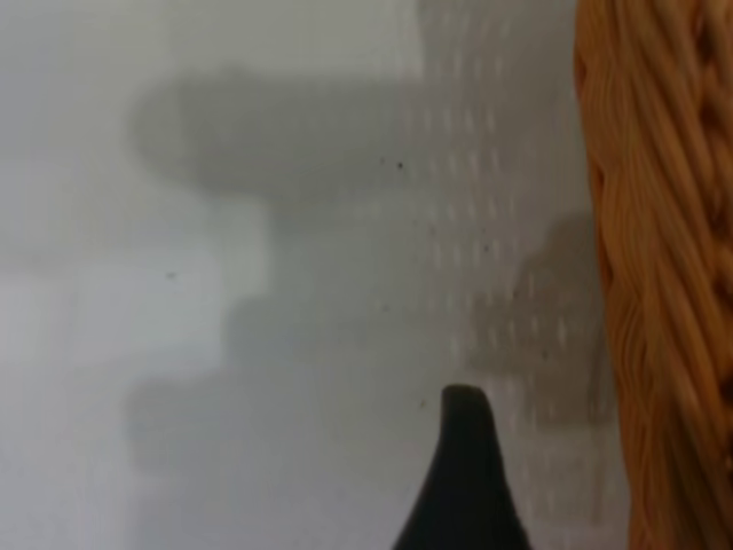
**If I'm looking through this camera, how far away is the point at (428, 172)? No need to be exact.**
About 8 inches from the camera.

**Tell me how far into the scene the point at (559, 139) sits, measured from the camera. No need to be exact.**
It's 8 inches away.

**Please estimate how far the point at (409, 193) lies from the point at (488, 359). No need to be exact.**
About 2 inches.

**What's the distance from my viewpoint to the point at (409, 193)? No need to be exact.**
Somewhere near 8 inches.

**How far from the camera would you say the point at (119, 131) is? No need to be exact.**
Looks like 7 inches.

